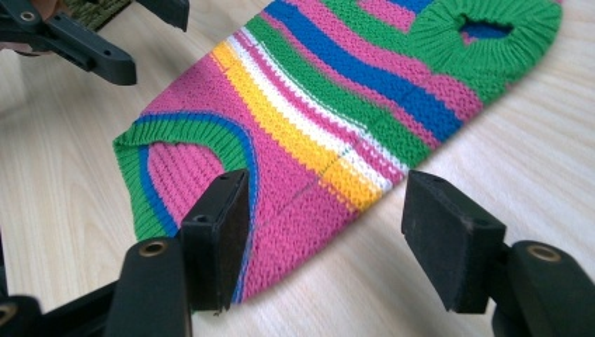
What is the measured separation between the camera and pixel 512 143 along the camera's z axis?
0.13 metres

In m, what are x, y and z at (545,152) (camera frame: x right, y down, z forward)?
(0.105, -0.007, 0.127)

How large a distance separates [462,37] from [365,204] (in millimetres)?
102

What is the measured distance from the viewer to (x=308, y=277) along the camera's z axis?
142 mm

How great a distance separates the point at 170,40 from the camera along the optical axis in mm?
259

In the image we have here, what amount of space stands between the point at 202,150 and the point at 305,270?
99 mm

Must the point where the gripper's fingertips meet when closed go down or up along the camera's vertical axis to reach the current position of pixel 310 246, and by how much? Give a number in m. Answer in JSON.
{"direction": "down", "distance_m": 0.027}

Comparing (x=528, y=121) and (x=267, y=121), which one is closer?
(x=528, y=121)

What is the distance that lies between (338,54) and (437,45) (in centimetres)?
5.3

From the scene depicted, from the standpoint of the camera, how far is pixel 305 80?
0.591ft

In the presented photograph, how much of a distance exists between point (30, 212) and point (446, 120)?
0.29 m

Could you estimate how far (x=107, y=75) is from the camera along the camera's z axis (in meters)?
0.15

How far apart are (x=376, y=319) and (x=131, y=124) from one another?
197mm

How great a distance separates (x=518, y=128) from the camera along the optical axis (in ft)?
0.44

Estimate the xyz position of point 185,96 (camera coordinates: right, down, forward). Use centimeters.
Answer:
(-7.6, -5.0, 21.0)

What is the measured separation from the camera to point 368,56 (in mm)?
170

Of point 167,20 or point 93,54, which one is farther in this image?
point 167,20

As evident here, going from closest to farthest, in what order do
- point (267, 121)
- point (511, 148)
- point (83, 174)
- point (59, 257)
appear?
point (511, 148), point (267, 121), point (59, 257), point (83, 174)

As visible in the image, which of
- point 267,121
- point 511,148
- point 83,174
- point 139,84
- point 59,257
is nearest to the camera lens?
point 511,148

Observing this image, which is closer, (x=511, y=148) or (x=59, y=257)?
(x=511, y=148)

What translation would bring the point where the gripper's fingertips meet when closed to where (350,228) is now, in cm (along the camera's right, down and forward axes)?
(1.6, 1.9, 3.1)

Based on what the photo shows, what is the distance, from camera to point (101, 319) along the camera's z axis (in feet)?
0.20

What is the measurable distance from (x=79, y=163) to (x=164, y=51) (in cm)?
11.3

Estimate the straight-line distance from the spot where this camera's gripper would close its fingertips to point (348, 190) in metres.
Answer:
0.03

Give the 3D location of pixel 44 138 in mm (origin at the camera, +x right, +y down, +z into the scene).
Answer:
(-223, -28, 267)

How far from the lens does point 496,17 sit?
0.499ft

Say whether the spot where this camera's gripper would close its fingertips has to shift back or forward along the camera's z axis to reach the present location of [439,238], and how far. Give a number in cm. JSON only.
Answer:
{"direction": "back", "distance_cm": 3.2}
